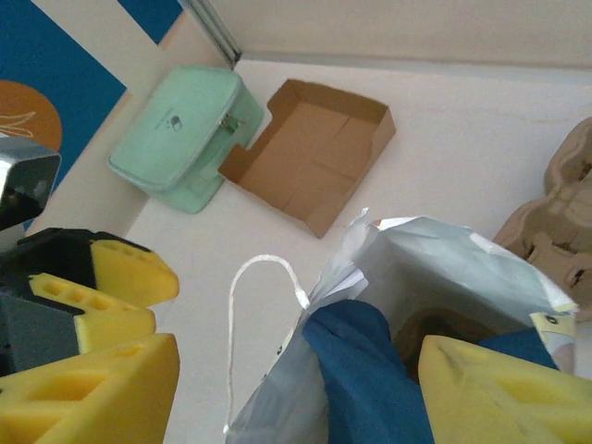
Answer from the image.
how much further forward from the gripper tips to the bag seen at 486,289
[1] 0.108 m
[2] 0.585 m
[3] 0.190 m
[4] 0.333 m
[1] 0.108 m
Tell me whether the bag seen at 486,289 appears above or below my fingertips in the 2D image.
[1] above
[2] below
[1] above
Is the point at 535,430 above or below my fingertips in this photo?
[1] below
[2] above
[1] below
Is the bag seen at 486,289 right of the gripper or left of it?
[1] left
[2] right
[2] right
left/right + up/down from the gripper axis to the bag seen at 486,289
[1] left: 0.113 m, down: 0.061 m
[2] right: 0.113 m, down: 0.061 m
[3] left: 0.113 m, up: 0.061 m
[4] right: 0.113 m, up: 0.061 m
[2] right: 0.113 m, down: 0.061 m
